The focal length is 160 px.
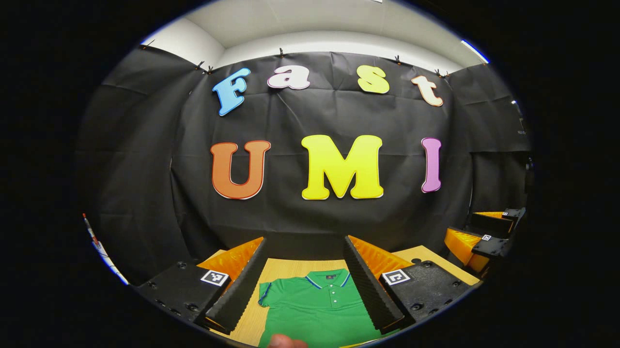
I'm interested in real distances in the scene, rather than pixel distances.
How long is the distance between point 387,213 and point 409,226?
15.2 cm

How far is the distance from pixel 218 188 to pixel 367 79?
944 mm

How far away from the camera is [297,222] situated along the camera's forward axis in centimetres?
58.9

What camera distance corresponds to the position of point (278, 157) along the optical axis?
60.9 cm

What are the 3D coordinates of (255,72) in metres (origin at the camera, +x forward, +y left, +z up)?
(0.635, 0.289, 0.663)

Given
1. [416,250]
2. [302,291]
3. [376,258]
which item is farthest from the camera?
[416,250]

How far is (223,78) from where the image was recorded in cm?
64.2

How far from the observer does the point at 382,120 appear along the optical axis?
597 millimetres

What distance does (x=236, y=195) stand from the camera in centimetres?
60.4

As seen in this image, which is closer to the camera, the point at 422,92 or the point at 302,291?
the point at 302,291

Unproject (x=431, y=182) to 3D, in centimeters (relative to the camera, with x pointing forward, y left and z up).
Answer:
(54.5, -56.7, -3.0)

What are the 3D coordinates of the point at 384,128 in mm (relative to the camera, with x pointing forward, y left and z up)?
(594, -338, 243)

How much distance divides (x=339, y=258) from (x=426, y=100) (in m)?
1.057

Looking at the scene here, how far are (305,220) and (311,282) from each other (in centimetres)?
27.7

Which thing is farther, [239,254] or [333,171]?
[333,171]

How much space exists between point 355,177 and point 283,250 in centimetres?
46.2

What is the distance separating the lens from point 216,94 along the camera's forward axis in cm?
64.2

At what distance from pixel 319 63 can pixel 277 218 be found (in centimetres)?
91.1

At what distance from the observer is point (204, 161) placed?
24.20 inches

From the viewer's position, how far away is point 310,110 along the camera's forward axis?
60.7cm

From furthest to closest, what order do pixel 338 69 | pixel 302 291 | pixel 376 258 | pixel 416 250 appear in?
pixel 338 69
pixel 416 250
pixel 302 291
pixel 376 258

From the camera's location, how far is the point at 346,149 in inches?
23.42

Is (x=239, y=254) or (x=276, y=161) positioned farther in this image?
(x=276, y=161)
